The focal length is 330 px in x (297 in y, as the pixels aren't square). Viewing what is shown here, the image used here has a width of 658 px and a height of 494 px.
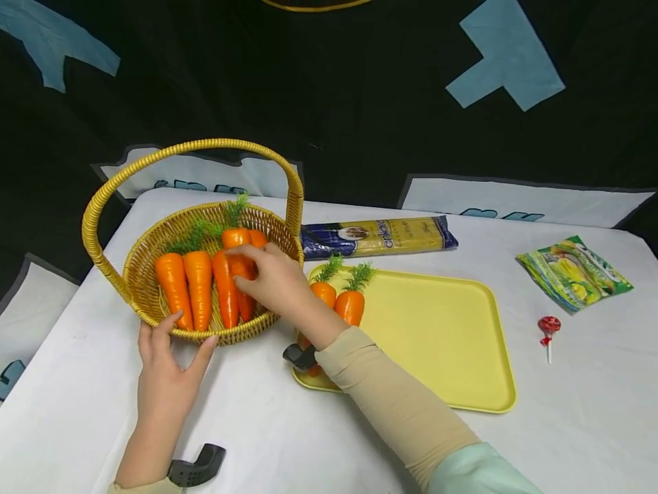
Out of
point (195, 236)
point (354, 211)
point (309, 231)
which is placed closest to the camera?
point (195, 236)

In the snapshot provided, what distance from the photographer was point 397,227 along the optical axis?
0.614 m

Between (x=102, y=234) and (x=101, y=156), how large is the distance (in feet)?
0.483

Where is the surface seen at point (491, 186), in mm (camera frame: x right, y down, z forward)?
(303, -125, 634)

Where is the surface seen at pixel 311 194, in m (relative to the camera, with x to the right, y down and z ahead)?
(-0.035, -0.114, 0.651)

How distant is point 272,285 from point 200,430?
0.728ft

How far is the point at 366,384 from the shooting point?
0.349 m

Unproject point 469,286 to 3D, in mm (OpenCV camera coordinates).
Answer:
(232, 73, 561)

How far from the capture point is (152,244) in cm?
51.2

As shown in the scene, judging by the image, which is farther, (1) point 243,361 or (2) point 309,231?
(2) point 309,231

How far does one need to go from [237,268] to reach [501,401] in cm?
41.0

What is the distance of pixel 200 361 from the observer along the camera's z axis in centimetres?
38.7

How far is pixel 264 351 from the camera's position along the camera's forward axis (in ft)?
1.571

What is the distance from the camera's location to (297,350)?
424 mm

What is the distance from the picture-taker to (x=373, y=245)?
1.917 ft

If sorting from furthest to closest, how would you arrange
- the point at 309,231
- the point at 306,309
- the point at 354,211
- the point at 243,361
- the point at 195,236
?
the point at 354,211 → the point at 309,231 → the point at 195,236 → the point at 243,361 → the point at 306,309

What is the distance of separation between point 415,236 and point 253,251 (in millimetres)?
310

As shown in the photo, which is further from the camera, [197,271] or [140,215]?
[140,215]

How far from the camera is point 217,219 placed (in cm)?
55.9

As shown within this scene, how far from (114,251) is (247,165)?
0.284 metres

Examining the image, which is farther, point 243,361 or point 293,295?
point 243,361

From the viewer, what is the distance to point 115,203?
1.983 feet

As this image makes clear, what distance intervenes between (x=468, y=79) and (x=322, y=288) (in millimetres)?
373
